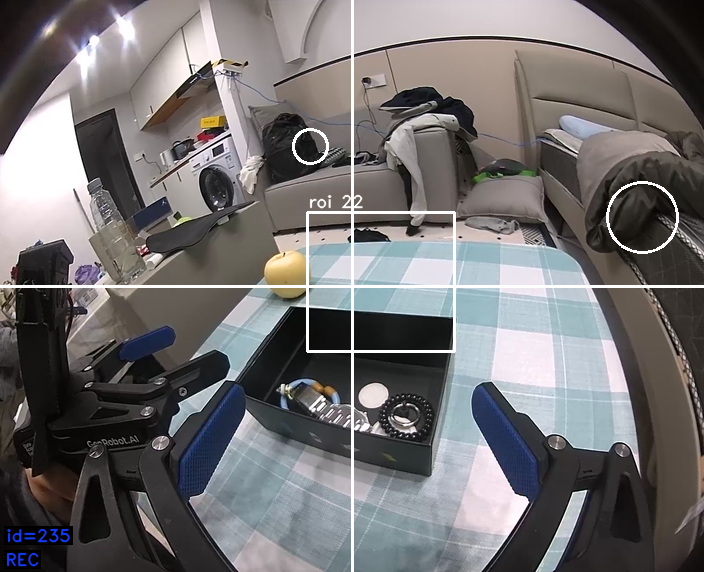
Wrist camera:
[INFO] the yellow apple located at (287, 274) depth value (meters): 0.395
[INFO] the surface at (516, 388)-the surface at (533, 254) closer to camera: surface at (516, 388)
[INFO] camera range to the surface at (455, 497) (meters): 0.164
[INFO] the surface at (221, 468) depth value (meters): 0.217
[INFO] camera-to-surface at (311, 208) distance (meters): 1.519
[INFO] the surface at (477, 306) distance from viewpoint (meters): 0.328
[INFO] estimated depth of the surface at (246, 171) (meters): 1.476
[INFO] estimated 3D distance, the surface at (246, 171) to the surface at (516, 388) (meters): 1.796
